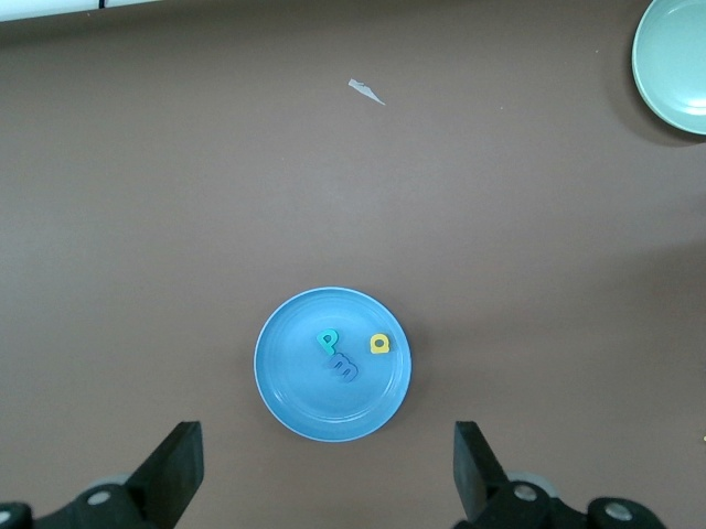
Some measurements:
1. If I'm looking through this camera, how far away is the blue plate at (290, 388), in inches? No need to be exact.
About 22 in from the camera.
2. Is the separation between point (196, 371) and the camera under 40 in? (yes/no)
yes
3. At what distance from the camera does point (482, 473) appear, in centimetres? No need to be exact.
12 cm or so.
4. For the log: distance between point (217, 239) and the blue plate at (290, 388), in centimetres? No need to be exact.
Somewhere around 22 cm.
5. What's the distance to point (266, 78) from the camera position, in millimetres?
The depth is 552 mm.
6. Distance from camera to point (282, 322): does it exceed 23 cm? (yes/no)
yes
